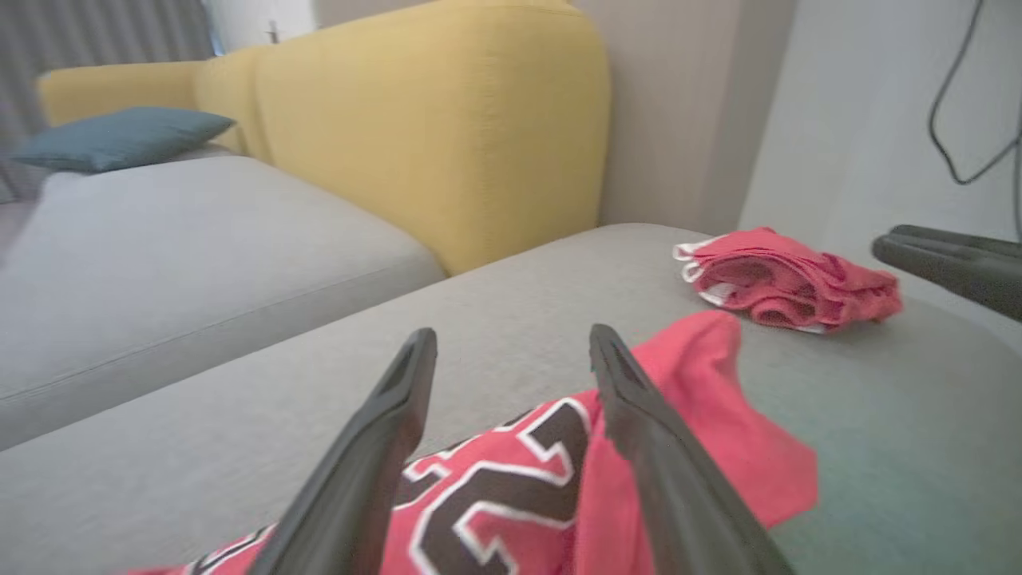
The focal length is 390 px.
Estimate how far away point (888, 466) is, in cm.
21.8
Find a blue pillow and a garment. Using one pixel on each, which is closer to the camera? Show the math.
Blue pillow: at (136, 136), depth ~ 110.9 cm
Garment: at (803, 290), depth ~ 30.5 cm
Compare the depths: 30.5 < 110.9
Closer to the camera: garment
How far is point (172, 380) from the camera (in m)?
0.390
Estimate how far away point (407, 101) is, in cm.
59.2
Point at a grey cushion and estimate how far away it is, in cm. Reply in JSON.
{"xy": [132, 489], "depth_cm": 19.7}
